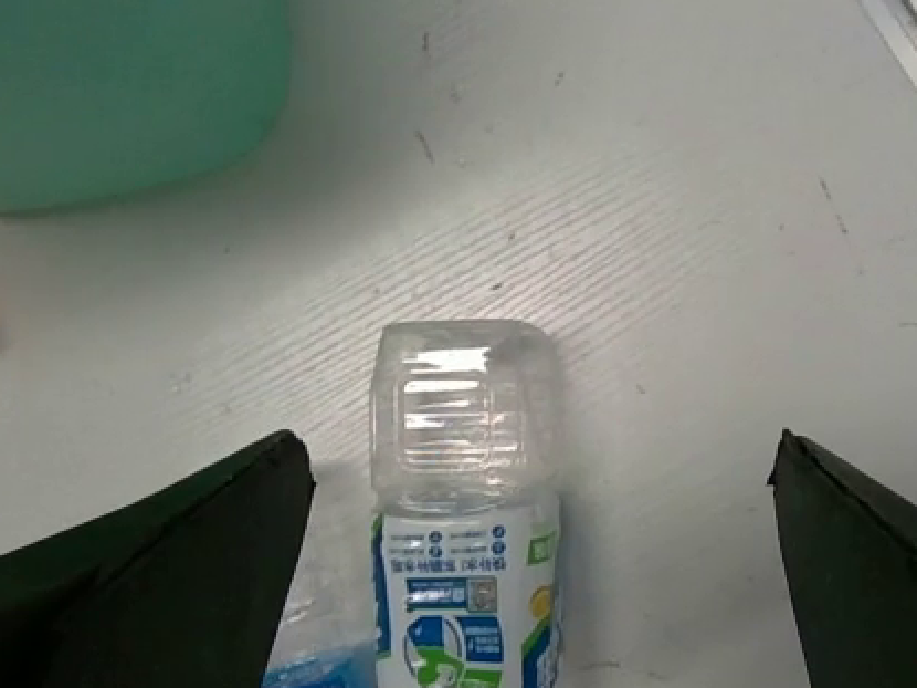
In the camera image, which side of the blue-and-green-labelled bottle located at (462, 587) is the hand on: right or left?
right

In image coordinates, is the bin located at (71, 3) located right or left of the blue-and-green-labelled bottle located at (462, 587)?
left

Image-space vertical direction of the bin located at (71, 3) relative to the blue-and-green-labelled bottle located at (462, 587): up or down?
up

